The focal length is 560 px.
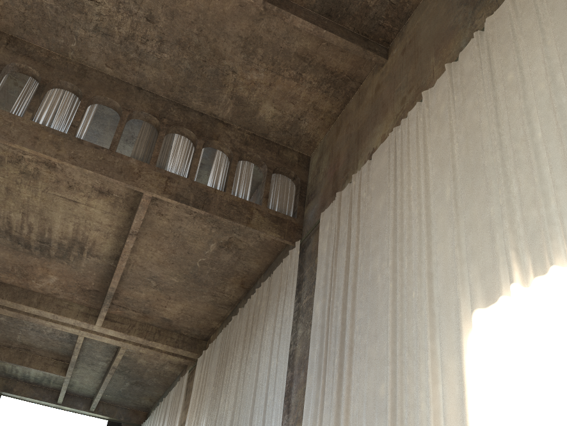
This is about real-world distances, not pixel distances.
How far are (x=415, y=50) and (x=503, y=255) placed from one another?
5694 mm

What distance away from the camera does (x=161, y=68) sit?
12846mm

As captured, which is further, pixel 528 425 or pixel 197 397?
pixel 197 397

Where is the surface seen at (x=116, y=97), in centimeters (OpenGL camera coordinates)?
(-371, 255, -1285)

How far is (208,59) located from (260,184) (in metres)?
6.48

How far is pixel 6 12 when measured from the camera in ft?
39.9

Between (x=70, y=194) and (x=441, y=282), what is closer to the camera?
(x=441, y=282)

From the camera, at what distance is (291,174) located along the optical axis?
1399 centimetres

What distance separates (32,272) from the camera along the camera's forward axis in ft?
52.6

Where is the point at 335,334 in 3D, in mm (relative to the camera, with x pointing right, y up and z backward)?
(840, -1960, -9001)

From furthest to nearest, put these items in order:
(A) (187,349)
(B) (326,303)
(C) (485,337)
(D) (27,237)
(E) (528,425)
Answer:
(A) (187,349)
(D) (27,237)
(B) (326,303)
(C) (485,337)
(E) (528,425)

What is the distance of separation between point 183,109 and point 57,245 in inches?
199

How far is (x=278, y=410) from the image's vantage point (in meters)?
10.1

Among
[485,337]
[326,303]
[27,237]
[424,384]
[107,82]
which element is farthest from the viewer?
[27,237]

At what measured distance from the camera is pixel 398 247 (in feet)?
26.3

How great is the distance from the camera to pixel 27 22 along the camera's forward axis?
1228cm

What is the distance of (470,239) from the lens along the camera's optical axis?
6489mm

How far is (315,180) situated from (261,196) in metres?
1.32

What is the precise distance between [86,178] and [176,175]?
6.78 ft

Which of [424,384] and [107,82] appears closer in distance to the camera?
[424,384]

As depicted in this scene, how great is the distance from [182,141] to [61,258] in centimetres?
508

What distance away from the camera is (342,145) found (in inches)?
492

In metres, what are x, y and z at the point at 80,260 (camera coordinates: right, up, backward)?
(-5.56, -1.29, -15.23)
